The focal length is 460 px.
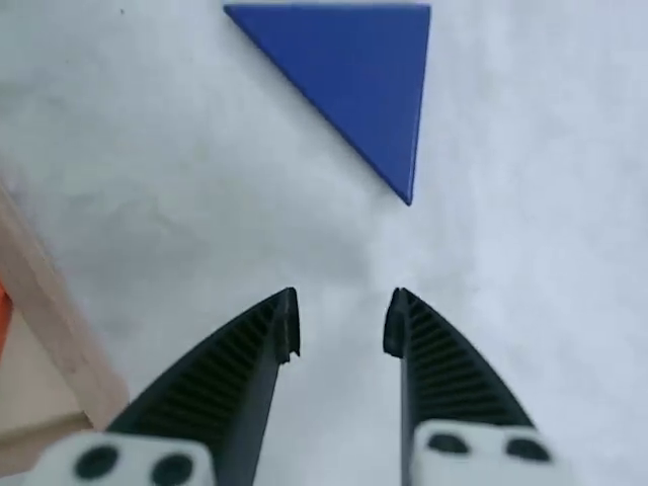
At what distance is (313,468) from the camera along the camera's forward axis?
16.1 centimetres

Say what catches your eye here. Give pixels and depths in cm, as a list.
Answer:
- blue triangle (354, 71): 10.8 cm

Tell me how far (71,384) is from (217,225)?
74 mm

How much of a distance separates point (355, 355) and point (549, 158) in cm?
7.9

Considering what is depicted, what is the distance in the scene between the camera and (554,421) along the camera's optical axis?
0.149 meters

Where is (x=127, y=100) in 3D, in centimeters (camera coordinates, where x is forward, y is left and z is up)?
(11.8, 5.3, 3.7)

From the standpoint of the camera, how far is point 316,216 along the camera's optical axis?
127 mm

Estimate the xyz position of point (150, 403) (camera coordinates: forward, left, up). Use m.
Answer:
(0.086, 0.035, -0.030)

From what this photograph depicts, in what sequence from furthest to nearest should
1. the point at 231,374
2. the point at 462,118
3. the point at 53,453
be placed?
the point at 462,118
the point at 231,374
the point at 53,453

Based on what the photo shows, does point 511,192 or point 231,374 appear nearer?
point 231,374

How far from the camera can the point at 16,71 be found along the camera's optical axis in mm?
116

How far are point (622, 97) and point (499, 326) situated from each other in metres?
0.069

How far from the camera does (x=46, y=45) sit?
113mm

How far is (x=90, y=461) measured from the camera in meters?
0.072

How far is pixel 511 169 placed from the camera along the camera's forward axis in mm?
120

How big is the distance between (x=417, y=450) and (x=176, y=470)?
0.038 meters

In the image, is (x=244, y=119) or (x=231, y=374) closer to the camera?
(x=231, y=374)

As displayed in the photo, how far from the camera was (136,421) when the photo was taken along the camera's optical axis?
82 mm
